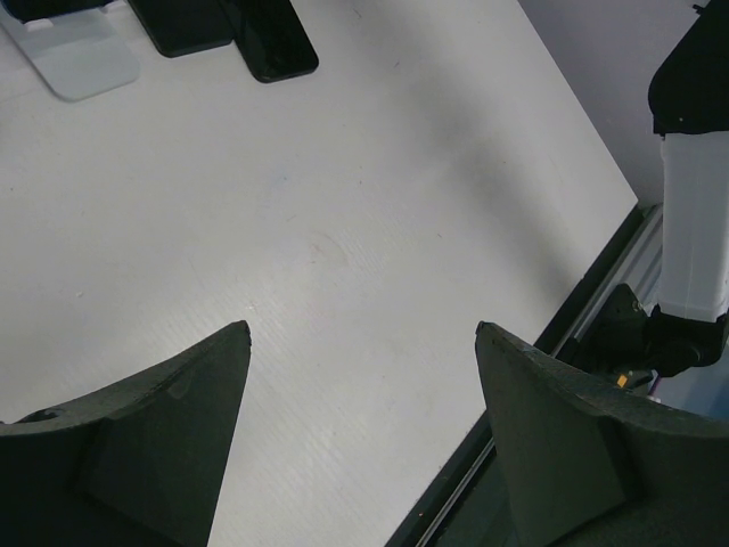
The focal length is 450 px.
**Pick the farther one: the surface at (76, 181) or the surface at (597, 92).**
the surface at (597, 92)

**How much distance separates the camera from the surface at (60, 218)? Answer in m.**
0.309 m

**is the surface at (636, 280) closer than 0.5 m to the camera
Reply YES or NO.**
NO

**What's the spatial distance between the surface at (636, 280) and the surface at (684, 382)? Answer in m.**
0.168 m

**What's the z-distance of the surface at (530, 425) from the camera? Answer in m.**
0.101 m

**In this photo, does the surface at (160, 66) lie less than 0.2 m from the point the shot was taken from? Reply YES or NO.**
NO

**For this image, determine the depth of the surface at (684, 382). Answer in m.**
0.648 m

